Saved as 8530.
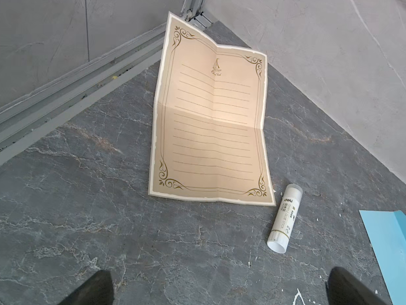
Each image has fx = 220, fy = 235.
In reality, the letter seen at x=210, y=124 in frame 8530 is 7 inches wide.
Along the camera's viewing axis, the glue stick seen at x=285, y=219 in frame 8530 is 12 inches out.
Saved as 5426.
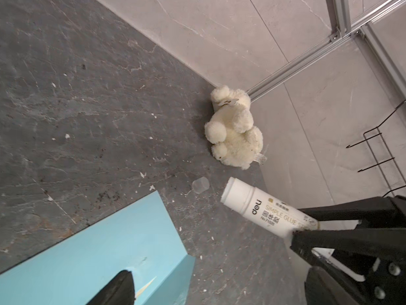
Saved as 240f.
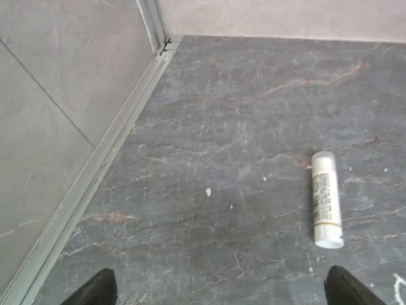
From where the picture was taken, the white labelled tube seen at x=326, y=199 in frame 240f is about 9 inches away.
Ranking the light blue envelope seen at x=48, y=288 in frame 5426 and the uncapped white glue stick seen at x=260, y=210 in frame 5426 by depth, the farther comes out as the light blue envelope.
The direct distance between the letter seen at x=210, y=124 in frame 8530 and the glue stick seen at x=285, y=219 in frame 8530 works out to 7 inches.
